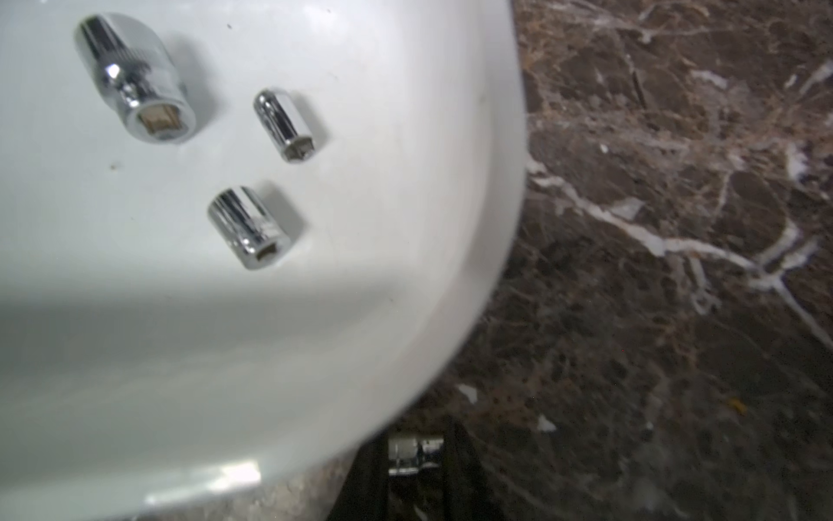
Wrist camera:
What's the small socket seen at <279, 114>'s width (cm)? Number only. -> 1.3
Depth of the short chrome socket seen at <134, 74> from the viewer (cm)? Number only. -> 9.3
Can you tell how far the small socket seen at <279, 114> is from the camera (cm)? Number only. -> 10.4
